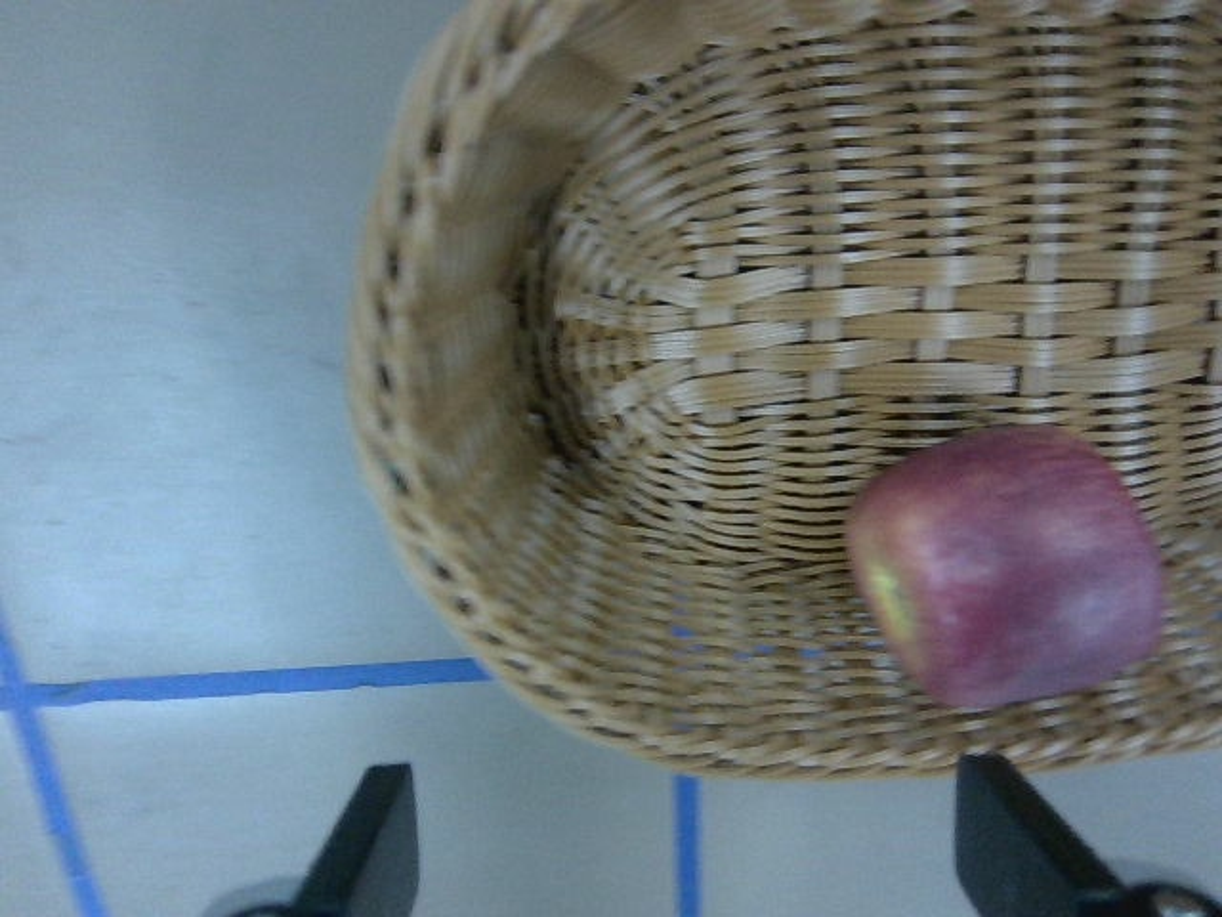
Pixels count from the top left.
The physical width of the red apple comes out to 0.072 m.
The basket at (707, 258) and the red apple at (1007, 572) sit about 0.116 m from each other.
